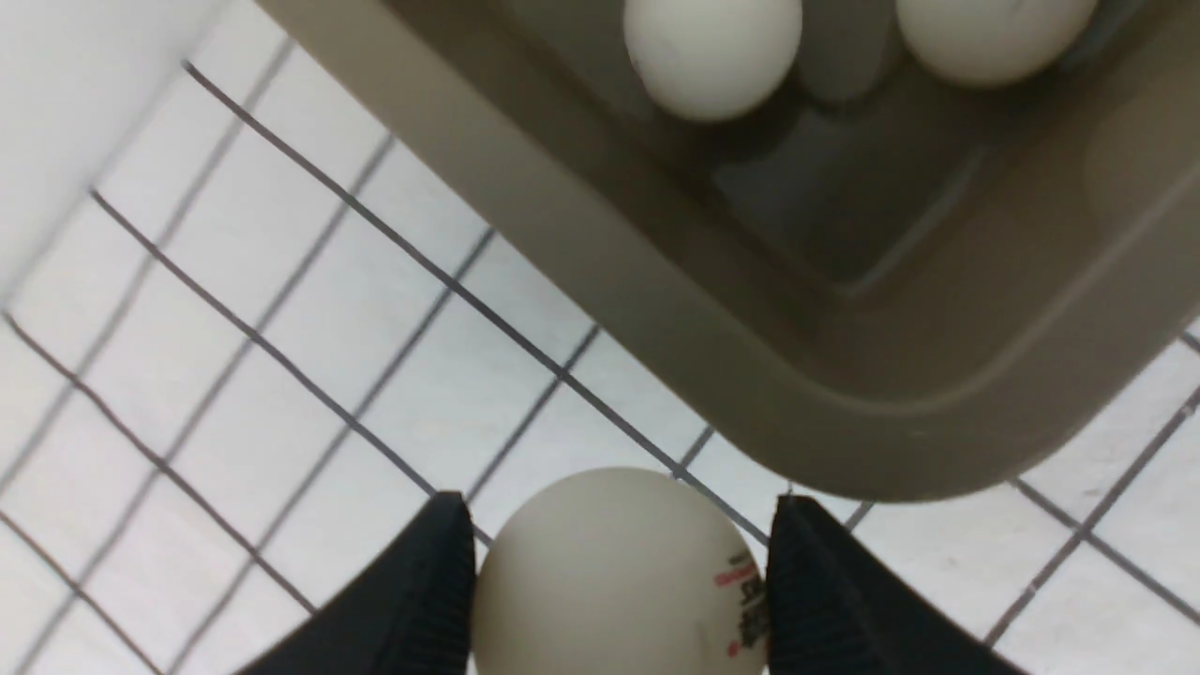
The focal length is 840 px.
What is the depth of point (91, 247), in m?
0.26
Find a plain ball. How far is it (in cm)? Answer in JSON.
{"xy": [622, 592], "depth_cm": 10.4}
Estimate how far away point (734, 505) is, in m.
0.21
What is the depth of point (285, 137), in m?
0.24
